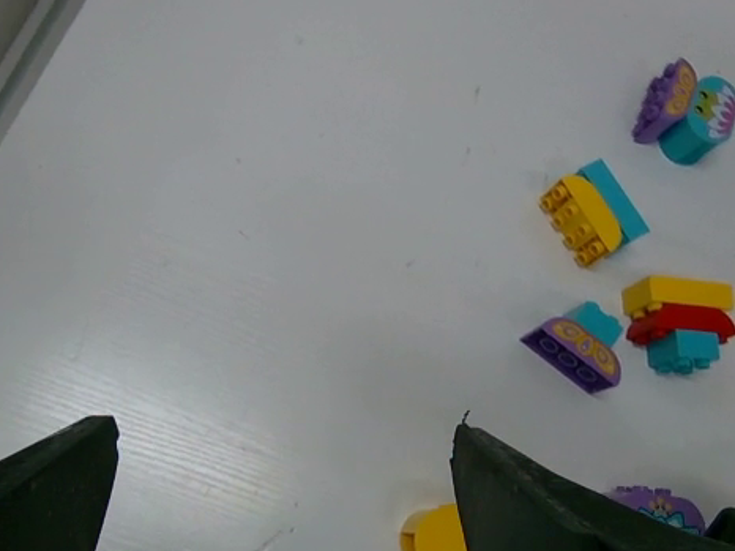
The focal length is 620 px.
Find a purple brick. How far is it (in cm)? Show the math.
Pixel: (669, 95)
Edges: (651, 142), (681, 59)
Span in the image = sqrt((681 - 651)^2 + (142 - 59)^2) = 88 px
Physical span: about 6.5 cm
Depth = focal length * physical span / span in the image = 620 * 6.5 / 88 = 45.8 cm
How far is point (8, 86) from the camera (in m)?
0.438
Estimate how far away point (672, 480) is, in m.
0.423
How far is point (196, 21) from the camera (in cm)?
45.8
